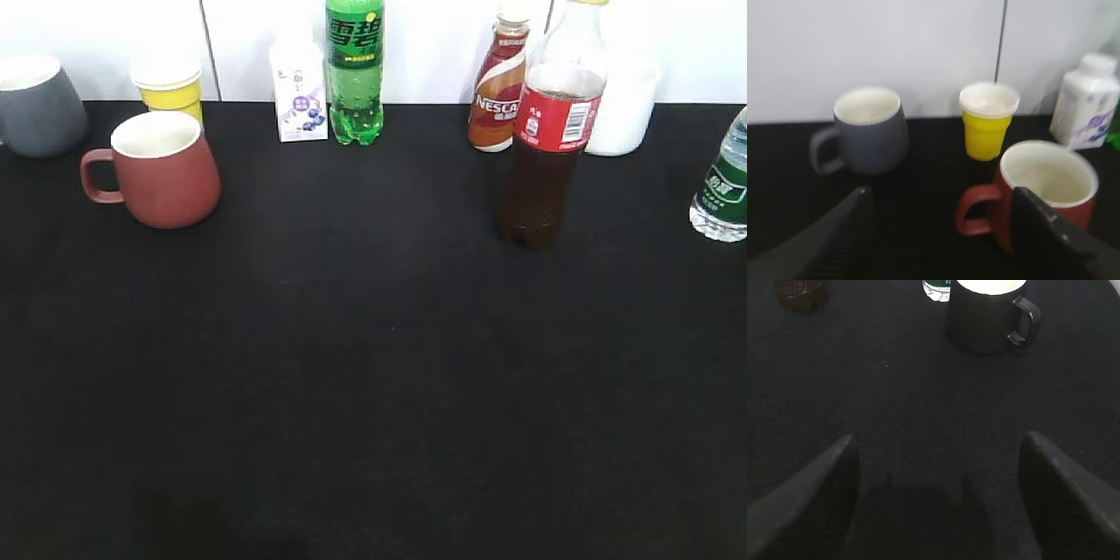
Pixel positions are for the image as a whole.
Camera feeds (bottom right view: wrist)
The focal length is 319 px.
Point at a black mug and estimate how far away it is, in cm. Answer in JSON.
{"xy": [990, 302], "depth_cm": 30.4}
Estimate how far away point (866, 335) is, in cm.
37.3
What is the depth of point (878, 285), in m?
0.429
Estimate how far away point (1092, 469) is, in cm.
27.5
